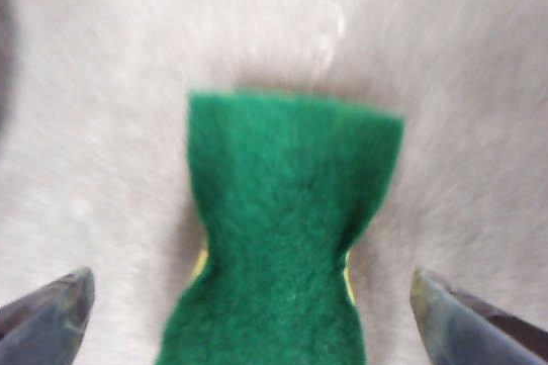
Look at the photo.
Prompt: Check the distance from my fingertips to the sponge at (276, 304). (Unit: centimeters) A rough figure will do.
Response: I'd put it at 1 centimeter.

